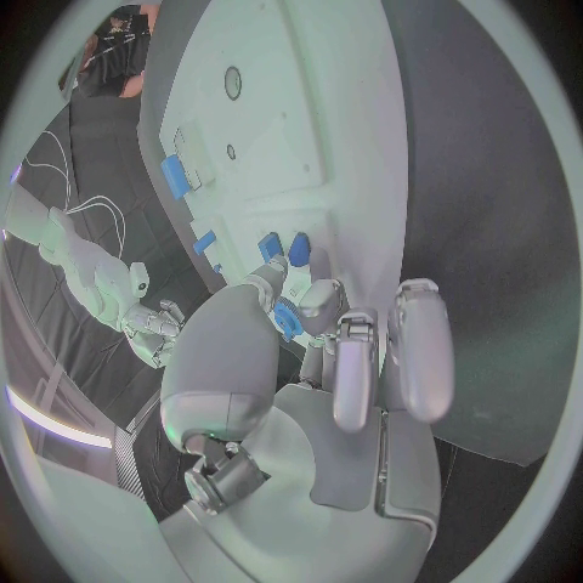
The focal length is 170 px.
1. Estimate the camera's range to the spot at (381, 279). (in cm)
about 11.2 cm
2. Check which of the spot at (201, 265) and the spot at (341, 165) is farther from the camera.
the spot at (201, 265)
3. Now determine: the spot at (182, 253) or the spot at (329, 125), which is farther from the camera?
the spot at (182, 253)
4. In this picture, how far from the camera is the spot at (305, 141)? (in cm)
about 8.3 cm
5. Depth estimate for the spot at (396, 137), please. (in cm)
about 5.9 cm
6. What's the as-the-crow-flies distance from the spot at (201, 265) to the spot at (396, 137)? (in cm)
about 64.2 cm
7. Give the 3D distance separating the spot at (341, 165) and the spot at (182, 253). (in cm)
about 126.7 cm
